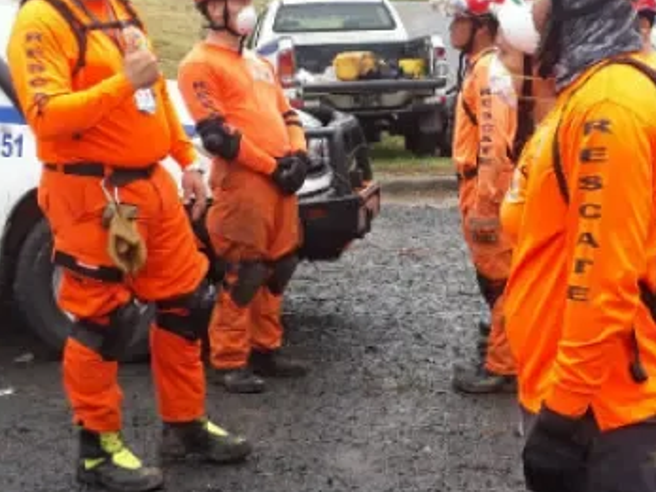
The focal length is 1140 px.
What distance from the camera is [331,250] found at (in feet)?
22.5

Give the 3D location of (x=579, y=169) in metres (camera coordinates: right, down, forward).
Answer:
(0.58, -0.18, 2.61)

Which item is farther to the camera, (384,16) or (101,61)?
(384,16)

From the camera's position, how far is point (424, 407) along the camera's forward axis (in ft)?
19.4

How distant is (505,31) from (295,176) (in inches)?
125

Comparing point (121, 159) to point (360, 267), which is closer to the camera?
point (121, 159)

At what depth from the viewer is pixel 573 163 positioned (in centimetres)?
265

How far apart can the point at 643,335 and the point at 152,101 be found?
258cm

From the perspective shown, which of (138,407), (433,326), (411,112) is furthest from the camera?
(411,112)

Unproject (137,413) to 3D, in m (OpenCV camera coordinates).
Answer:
(-0.97, 0.85, 5.92)

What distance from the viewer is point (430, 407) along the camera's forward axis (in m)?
5.91

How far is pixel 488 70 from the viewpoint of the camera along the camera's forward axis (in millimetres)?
5971

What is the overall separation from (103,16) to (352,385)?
99.5 inches

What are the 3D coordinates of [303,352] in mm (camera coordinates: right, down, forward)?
(-145, 644, 6911)

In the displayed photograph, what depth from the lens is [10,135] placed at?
6308mm

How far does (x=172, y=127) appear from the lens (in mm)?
4996

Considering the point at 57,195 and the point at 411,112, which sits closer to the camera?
the point at 57,195

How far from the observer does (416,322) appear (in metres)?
7.44

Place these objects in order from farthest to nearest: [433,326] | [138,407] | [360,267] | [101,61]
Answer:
1. [360,267]
2. [433,326]
3. [138,407]
4. [101,61]

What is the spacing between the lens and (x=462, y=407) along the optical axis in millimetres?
5896

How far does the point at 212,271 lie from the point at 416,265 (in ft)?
9.77

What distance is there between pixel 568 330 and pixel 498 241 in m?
3.46

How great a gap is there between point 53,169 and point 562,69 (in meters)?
2.50
